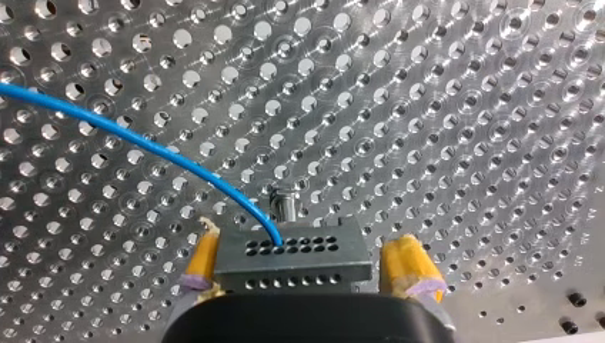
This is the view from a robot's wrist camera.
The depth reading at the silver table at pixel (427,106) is 10 inches.
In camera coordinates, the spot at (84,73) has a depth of 9 inches.
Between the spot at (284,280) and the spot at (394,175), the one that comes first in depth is the spot at (284,280).
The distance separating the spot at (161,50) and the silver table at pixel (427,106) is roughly 6 inches.
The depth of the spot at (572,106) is 10 inches.
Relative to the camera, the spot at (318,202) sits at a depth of 11 inches.
